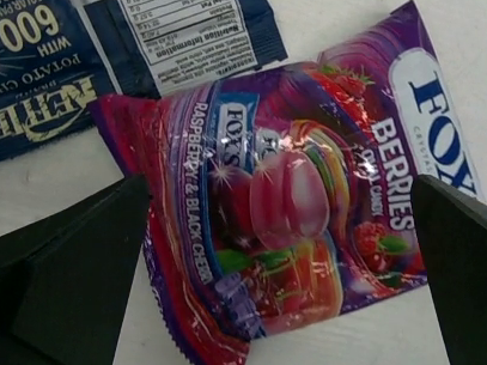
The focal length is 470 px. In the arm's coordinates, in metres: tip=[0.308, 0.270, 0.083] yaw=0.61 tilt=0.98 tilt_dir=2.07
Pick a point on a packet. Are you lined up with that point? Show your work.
Packet: pixel (280, 171)
Spot straight below the gripper: (266, 185)
Error right in the picture ~ 0.006 m
Error up in the picture ~ 0.005 m
Picture right, in the arm's axes = (cos(yaw), sin(yaw)) = (cos(0.61), sin(0.61)) = (0.820, 0.573)
Picture up, in the arm's axes = (-sin(yaw), cos(yaw)) = (-0.573, 0.820)
Move = error right * picture right + error up * picture up = 0.006 * (0.820, 0.573) + 0.005 * (-0.573, 0.820) = (0.002, 0.008) m
New position = tip + move = (0.308, 0.270) + (0.002, 0.008) = (0.310, 0.278) m
Length of the move = sqrt(0.002**2 + 0.008**2) = 0.008 m
Lined up (within 0.02 m)? 0.008 < 0.02, so yes
